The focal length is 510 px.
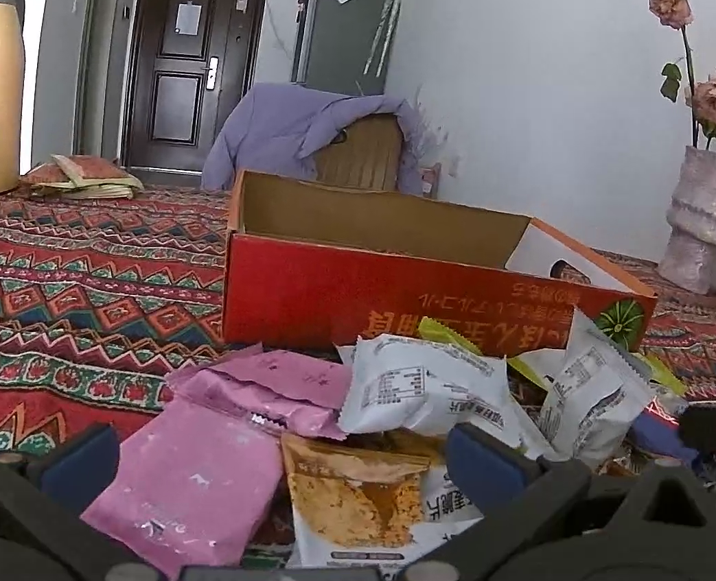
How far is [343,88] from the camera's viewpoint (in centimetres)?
305.0

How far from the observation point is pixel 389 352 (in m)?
0.225

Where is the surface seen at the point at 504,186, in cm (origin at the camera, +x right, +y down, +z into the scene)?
(51.0, -35.2, 169.2)

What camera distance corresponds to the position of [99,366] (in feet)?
0.823

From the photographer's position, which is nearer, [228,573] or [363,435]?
[228,573]

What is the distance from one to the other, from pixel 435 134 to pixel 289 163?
1233 millimetres

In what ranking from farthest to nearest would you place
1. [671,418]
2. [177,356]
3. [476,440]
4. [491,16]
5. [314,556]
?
[491,16]
[177,356]
[671,418]
[314,556]
[476,440]

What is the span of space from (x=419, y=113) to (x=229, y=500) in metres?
2.551

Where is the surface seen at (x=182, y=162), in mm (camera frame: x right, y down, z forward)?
(-1614, -1218, 4513)

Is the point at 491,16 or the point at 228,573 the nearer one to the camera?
the point at 228,573

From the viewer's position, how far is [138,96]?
419.1 cm

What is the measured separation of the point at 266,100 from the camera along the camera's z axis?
1237mm

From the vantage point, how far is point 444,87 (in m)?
2.197

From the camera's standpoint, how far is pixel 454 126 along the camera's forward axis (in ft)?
6.869

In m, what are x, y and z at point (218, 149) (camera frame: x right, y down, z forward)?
(-0.349, -0.362, 1.244)

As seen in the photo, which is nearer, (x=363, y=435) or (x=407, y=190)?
(x=363, y=435)

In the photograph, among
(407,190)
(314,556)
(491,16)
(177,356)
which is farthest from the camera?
(491,16)

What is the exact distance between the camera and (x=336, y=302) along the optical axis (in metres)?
0.309

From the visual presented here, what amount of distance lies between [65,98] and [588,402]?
3382 millimetres

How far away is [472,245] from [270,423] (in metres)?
0.405

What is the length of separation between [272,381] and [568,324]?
22.4 centimetres

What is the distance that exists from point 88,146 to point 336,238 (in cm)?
372.4

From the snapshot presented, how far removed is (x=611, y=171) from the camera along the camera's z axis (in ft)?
3.837
